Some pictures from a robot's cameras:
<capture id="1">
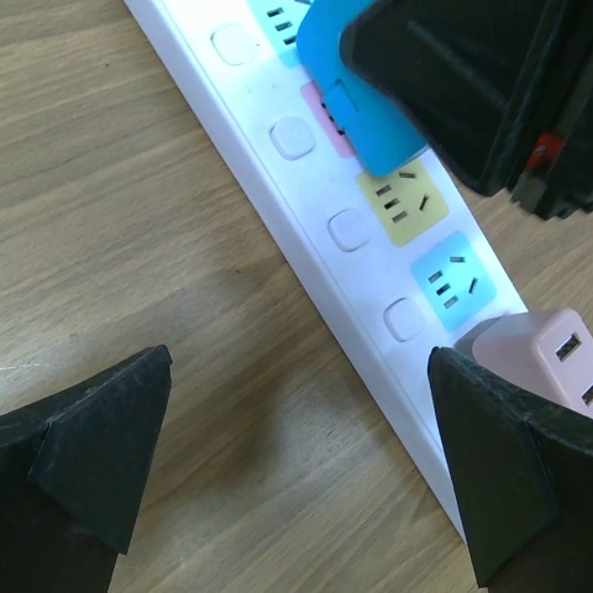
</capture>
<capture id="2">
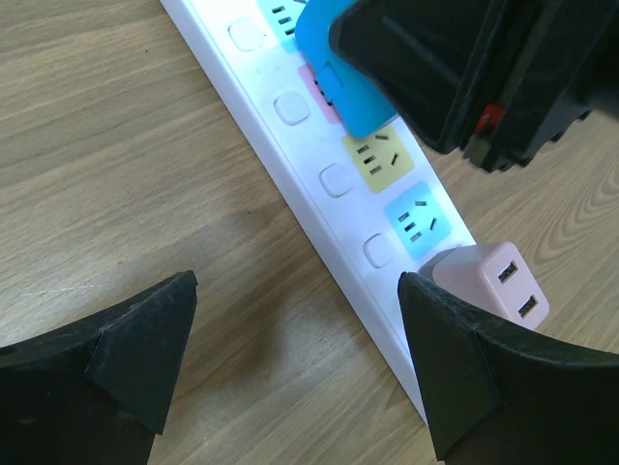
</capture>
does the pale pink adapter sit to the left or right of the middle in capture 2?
right
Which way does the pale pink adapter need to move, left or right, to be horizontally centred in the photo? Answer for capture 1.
left
